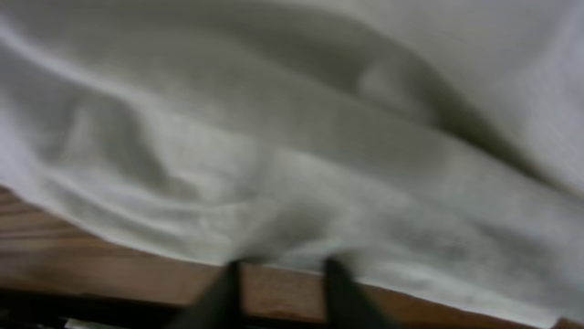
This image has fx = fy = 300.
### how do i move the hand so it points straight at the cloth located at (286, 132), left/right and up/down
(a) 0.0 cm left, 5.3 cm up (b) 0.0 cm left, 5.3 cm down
a

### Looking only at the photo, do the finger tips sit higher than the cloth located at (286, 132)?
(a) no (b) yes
a

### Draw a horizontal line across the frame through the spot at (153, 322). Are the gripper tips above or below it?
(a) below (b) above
b

